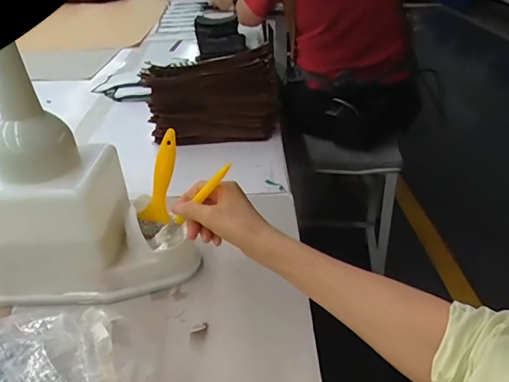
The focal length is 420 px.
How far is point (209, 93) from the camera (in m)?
0.858
